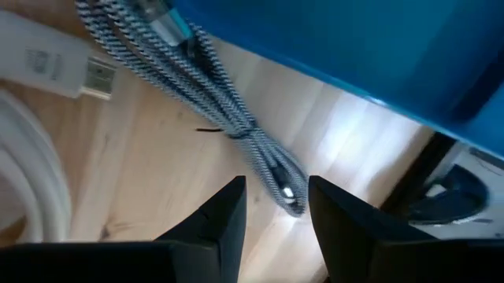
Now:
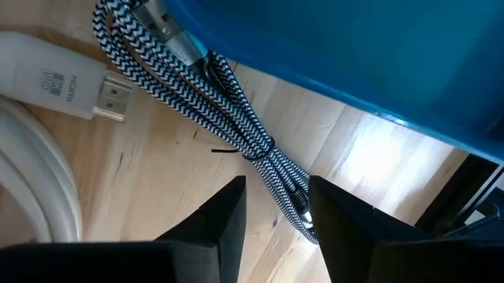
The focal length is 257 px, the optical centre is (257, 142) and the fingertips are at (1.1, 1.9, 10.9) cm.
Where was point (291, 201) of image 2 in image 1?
[273, 179]
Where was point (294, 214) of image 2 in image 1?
[277, 191]
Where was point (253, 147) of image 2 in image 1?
[236, 126]
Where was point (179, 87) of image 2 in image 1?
[163, 67]
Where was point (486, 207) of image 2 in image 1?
[448, 181]
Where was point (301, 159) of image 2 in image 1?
[281, 137]
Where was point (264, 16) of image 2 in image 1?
out of view
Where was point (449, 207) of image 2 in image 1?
[416, 182]
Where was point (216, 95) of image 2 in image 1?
[200, 75]
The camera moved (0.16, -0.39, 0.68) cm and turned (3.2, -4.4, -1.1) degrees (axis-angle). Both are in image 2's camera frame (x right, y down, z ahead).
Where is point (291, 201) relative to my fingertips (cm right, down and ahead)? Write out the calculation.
Same point in image 1: (273, 179)
Lens distortion: small
Without the rotation = (273, 179) rotated by (-3.2, 4.4, 1.1) degrees = (292, 195)
Shift in y = 195 - 201 = -6 px, too small to triangulate
Depth by eye ≈ 14.0 cm
Right of the camera = (x - centre x) × depth / focal length = (291 - 257) × 14.0 / 257 = 1.9 cm
Down from the camera = (y - centre y) × depth / focal length = (201 - 142) × 14.0 / 257 = 3.2 cm
From the fingertips = (right, down, depth) - fingertips = (1.9, 3.2, 14.0) - (1.1, 1.9, 10.9) = (0.8, 1.3, 3.1) cm
Would closing now pinch that exact spot? no
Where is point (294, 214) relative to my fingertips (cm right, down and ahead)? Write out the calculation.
Same point in image 1: (277, 191)
Lens distortion: small
Without the rotation = (277, 191) rotated by (-3.2, 4.4, 1.1) degrees = (296, 207)
Shift in y = 207 - 214 = -7 px, too small to triangulate
Depth by eye ≈ 14.4 cm
Right of the camera = (x - centre x) × depth / focal length = (294 - 257) × 14.4 / 257 = 2.1 cm
Down from the camera = (y - centre y) × depth / focal length = (214 - 142) × 14.4 / 257 = 4.0 cm
From the fingertips = (right, down, depth) - fingertips = (2.1, 4.0, 14.4) - (1.1, 1.9, 10.9) = (1.0, 2.1, 3.5) cm
Would closing now pinch that exact spot? no
